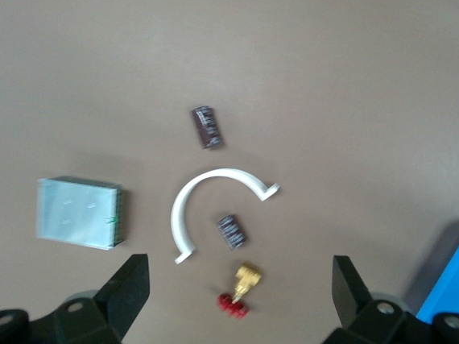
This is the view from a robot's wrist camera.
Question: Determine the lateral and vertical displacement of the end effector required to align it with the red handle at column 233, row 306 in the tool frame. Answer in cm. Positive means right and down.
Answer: [-3, 20]

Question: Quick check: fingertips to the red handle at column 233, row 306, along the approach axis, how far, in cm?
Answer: 30

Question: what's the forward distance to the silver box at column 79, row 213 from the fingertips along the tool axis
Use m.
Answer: 0.32

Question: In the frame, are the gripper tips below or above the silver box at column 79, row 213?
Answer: Below

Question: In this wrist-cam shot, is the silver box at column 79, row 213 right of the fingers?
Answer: No

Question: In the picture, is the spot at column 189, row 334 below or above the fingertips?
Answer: Below

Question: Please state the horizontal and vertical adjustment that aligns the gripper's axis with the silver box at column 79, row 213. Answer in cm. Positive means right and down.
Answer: [-28, 6]

